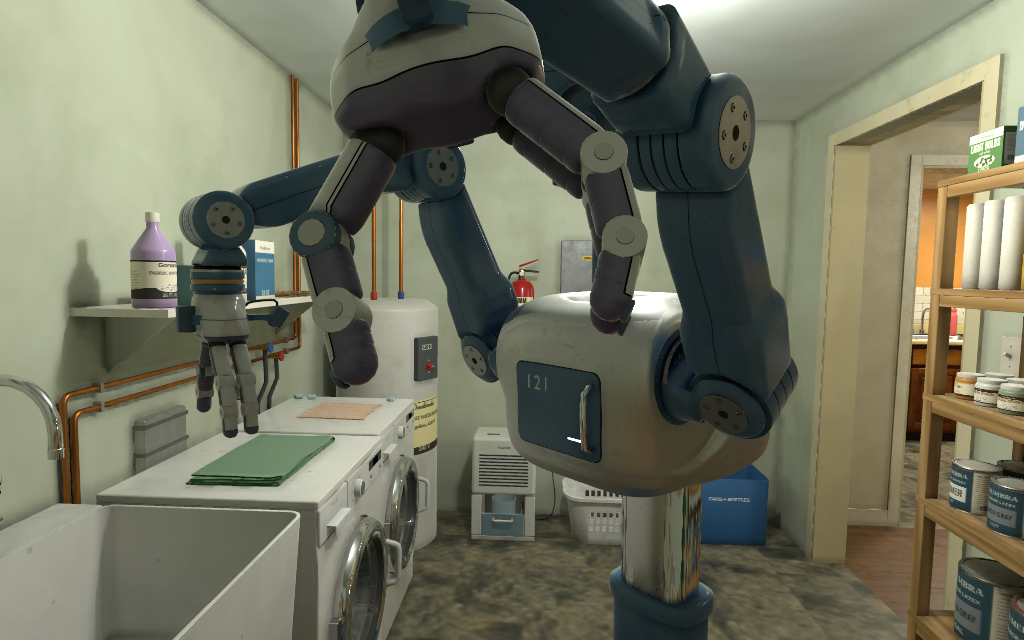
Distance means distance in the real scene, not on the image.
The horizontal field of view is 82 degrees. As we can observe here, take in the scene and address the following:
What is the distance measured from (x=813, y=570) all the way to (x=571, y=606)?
1269 millimetres

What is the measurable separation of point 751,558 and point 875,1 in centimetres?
249.4

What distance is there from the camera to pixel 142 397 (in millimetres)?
1708

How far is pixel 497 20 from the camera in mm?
234

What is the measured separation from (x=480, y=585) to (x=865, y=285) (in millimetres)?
2643

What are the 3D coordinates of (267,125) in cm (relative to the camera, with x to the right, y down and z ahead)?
(-102.3, -81.4, 245.2)

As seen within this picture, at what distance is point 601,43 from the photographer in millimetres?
387

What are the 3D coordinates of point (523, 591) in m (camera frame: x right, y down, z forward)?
(0.052, 1.222, 2.637)

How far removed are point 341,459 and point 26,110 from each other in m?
1.16

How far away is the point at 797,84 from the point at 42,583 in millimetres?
3145

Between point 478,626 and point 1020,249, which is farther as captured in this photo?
point 478,626

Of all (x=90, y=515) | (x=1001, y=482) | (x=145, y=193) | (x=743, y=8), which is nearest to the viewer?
(x=90, y=515)

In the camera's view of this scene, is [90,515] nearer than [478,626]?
Yes

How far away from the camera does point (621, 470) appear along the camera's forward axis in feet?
2.46

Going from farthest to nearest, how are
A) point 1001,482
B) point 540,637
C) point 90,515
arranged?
point 540,637
point 1001,482
point 90,515

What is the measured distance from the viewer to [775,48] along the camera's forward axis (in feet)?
7.41

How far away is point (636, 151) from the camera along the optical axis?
50.7 centimetres

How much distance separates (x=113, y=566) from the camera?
4.541 feet

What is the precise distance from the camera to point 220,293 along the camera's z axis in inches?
27.41

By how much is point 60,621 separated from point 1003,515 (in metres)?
2.18

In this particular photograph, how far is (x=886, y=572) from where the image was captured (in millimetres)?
2863

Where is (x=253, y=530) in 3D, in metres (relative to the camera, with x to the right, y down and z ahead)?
(-0.604, 0.492, 1.369)

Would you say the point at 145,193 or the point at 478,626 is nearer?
the point at 145,193
